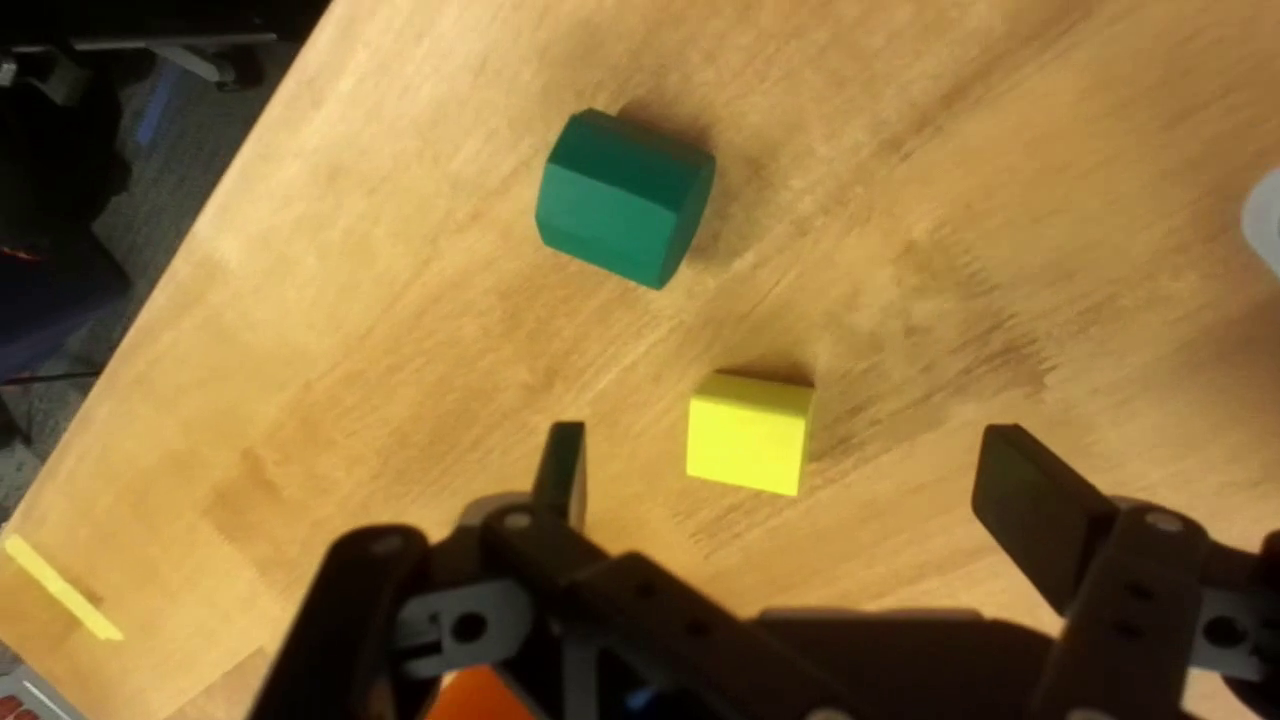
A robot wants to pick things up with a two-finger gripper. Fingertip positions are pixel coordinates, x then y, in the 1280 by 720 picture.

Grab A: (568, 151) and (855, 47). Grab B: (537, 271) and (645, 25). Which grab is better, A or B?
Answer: B

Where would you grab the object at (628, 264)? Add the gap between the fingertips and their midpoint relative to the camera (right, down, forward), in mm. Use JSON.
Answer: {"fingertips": [[526, 231], [783, 154]], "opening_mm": 83, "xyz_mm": [0, -49, 213]}

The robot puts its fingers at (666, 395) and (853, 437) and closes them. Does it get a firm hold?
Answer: Yes

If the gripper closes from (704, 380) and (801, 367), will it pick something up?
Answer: No

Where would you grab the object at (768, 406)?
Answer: [[654, 388], [868, 436]]

